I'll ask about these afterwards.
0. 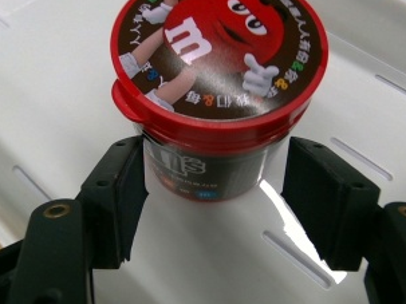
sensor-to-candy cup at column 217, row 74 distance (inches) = 3.5
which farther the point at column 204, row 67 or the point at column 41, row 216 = point at column 204, row 67
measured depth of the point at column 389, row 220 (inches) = 2.6
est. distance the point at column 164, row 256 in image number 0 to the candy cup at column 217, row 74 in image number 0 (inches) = 3.3
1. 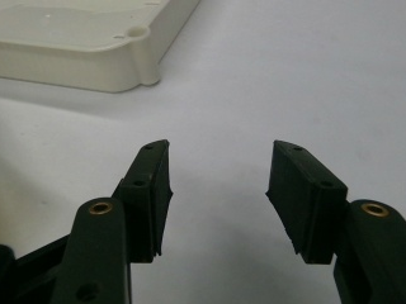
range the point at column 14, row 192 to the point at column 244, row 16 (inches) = 8.7
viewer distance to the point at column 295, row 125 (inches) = 6.4
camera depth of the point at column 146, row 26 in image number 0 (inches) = 3.8
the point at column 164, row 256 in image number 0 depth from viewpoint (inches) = 5.1
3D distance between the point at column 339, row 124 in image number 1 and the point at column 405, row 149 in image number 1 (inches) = 1.3
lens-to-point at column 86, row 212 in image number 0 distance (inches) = 2.7
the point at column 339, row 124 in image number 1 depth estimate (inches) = 6.3
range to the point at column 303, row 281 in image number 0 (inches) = 5.0
